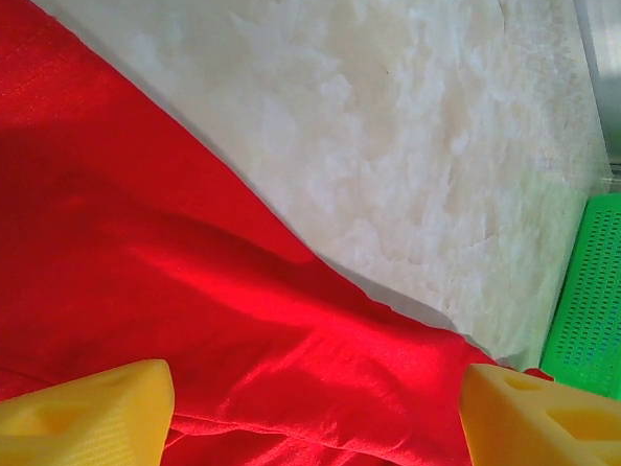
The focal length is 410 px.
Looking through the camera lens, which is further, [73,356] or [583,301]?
[583,301]

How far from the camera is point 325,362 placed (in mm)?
209

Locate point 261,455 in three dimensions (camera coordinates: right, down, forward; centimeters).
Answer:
(-2.2, 10.3, 18.9)

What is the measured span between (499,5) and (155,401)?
329 mm

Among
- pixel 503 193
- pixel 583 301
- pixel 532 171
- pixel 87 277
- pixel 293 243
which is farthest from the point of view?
pixel 583 301

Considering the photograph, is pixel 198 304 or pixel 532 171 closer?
pixel 198 304

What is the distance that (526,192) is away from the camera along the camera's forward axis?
0.407 metres

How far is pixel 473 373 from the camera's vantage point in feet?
0.290

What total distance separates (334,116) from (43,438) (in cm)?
16.4

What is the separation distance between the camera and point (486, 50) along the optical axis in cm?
28.9

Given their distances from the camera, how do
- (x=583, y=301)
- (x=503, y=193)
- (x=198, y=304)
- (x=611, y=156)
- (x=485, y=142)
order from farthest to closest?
1. (x=611, y=156)
2. (x=583, y=301)
3. (x=503, y=193)
4. (x=485, y=142)
5. (x=198, y=304)

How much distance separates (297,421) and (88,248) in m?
0.128

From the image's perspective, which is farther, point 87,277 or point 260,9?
point 260,9

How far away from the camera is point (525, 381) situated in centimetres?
8.1

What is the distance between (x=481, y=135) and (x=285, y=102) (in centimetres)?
19.7

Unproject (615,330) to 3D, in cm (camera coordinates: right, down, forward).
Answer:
(39.6, 12.7, 52.6)

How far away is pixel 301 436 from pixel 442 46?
23.3 centimetres

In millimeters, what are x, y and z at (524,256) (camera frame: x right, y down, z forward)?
(231, 25, 440)

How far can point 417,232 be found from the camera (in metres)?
0.266

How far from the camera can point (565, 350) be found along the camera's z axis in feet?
1.863

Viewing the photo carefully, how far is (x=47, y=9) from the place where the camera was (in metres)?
0.107

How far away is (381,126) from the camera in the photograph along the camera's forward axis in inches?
8.59

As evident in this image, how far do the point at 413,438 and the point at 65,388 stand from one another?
26.3cm
